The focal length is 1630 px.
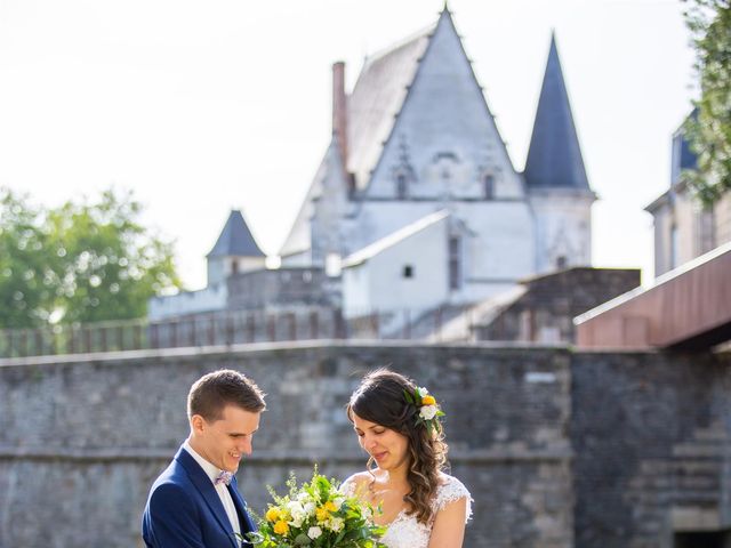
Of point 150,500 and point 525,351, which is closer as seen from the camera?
point 150,500

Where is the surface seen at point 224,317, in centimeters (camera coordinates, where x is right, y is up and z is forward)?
(-239, -74, 2750)

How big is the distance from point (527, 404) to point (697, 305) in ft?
8.94

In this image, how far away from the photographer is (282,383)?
59.8ft

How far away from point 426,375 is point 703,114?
5.00 m

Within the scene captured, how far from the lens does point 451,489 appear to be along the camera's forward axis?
4465mm

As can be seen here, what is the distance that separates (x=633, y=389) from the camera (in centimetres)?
1795

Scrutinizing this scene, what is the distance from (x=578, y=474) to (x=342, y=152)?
101 feet

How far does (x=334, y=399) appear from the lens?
58.6 feet

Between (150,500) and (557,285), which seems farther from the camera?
(557,285)

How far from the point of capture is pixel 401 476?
14.8 ft

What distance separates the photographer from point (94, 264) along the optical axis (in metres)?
53.5

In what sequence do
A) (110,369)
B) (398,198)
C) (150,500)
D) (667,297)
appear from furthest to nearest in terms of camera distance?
(398,198) → (110,369) → (667,297) → (150,500)

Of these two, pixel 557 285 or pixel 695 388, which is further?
pixel 557 285

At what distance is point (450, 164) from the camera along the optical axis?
46.4 m

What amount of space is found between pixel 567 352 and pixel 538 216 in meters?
29.7

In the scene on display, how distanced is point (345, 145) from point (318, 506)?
146 ft

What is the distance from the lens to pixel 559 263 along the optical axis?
47031 mm

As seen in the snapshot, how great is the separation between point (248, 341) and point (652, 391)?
534 inches

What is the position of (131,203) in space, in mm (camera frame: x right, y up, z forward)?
(-7790, 2343, 54219)

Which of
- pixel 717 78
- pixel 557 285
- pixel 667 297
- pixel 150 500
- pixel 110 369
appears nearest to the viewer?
pixel 150 500

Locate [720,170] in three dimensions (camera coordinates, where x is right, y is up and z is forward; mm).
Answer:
(3100, 904, 14211)

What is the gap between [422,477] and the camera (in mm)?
4453
